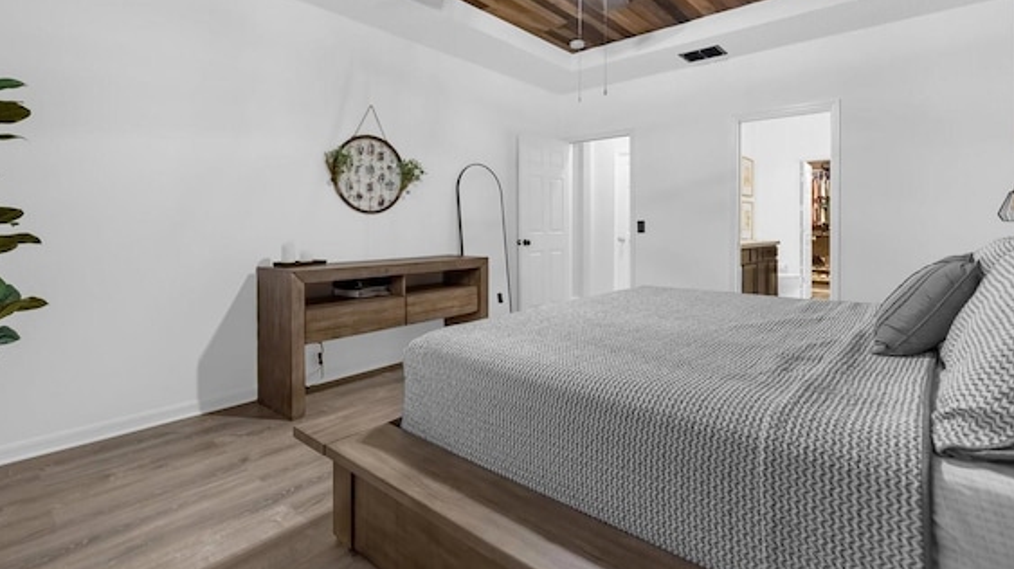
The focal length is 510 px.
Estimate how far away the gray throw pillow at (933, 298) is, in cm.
140.2
